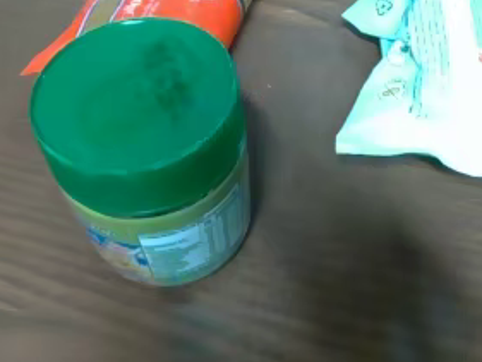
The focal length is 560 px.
From the image, the width of the green-lidded jar is estimated at 5.9 cm.
The distance between the lens and the green-lidded jar is 17.1 cm.
At full length, the green-lidded jar measures close to 9.5 cm.
